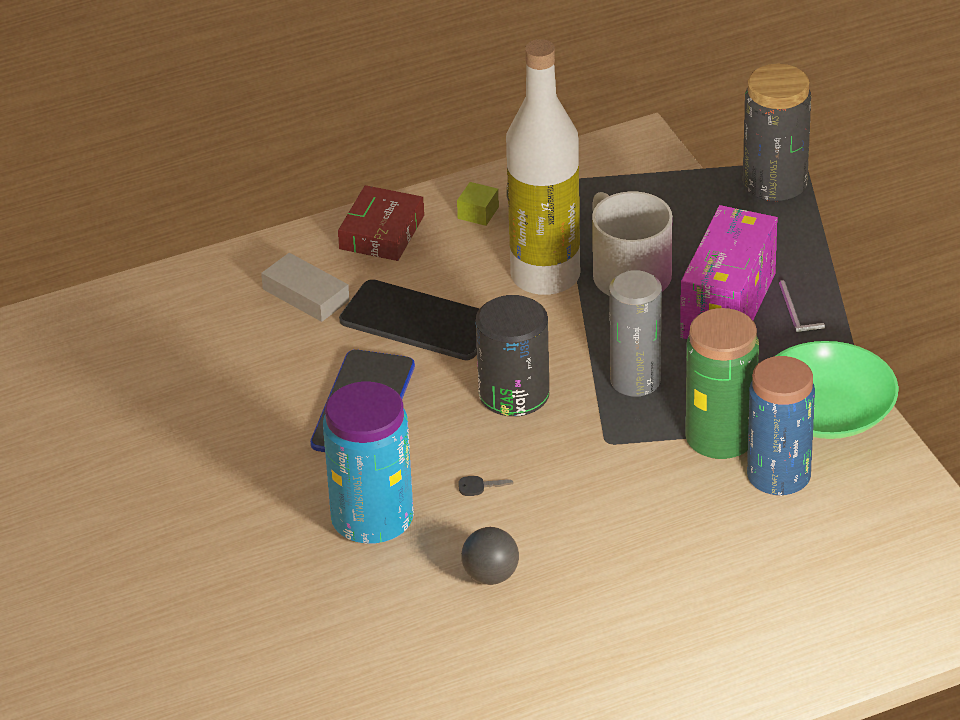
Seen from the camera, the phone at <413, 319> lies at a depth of 3.53 meters.
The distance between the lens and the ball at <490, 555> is 3.21 meters.
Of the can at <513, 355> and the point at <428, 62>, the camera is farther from the point at <428, 62>.
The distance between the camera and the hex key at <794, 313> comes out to 3.52 meters.
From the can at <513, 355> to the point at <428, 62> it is 1.89 meters.
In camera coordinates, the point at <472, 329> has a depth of 3.52 meters.
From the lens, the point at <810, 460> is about 3.31 meters away.
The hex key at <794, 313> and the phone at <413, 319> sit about 0.41 meters from each other.
